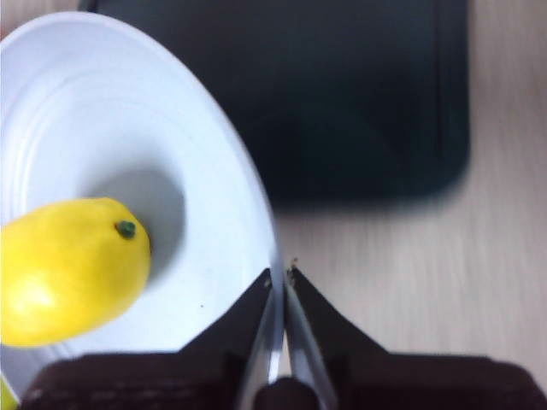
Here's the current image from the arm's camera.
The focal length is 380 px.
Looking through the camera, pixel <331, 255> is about 0.23 metres away.
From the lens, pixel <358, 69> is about 0.20 metres away.
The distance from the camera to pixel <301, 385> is 0.08 metres.
